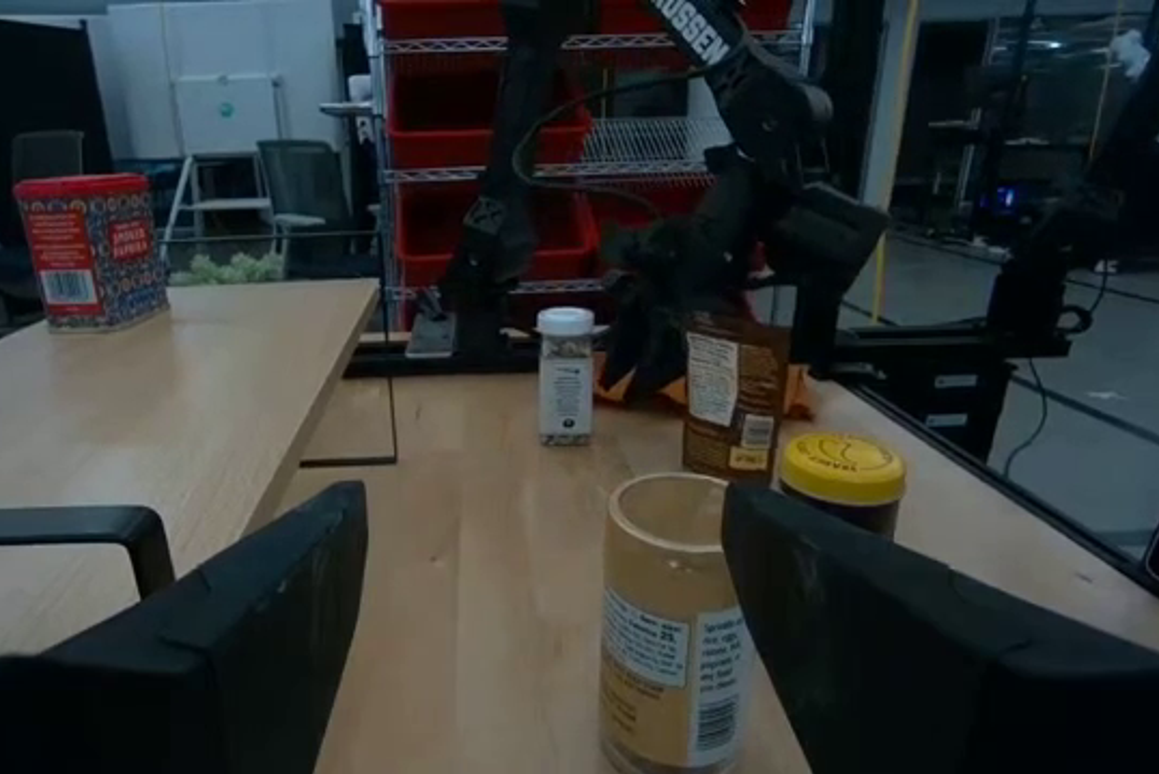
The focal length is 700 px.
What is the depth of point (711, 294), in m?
0.532
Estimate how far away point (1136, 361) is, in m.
2.959
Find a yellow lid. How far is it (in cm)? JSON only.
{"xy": [841, 471], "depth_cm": 29.1}
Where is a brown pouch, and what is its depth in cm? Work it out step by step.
Pixel: (735, 348)
Edge pixels: (689, 395), (783, 402)
Size in pixels = sqrt((783 - 689)^2 + (402 - 395)^2) = 94 px
Physical size ≈ 5.9 cm
Distance from the camera = focal length * physical size / size in pixels = 700 * 5.9 / 94 = 43.9 cm
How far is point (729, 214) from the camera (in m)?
0.545
